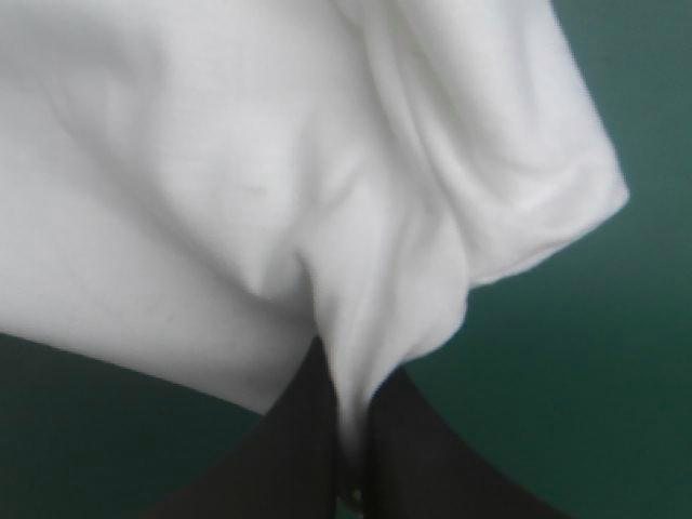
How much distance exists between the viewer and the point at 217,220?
0.12 meters

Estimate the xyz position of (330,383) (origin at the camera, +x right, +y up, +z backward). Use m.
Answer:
(-0.003, -0.027, -0.096)

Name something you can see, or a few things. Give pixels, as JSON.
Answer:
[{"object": "cloth", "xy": [271, 162]}]

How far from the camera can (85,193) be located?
13.0 centimetres

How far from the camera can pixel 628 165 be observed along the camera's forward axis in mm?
163

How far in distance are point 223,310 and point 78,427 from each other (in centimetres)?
11.0

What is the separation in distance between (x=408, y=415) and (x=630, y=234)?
0.12 metres

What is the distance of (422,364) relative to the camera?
7.34 inches

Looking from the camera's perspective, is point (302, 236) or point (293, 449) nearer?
point (293, 449)

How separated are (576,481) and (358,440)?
0.465ft

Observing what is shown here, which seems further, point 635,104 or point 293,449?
point 635,104

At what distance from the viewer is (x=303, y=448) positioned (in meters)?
0.08

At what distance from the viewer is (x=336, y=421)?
0.304 ft

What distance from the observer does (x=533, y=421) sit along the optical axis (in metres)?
0.19

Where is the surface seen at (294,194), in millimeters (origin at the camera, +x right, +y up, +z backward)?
(-11, 9, -122)

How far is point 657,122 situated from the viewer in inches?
6.29

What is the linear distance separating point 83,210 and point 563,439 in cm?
17.6

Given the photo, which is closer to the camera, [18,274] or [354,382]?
[354,382]
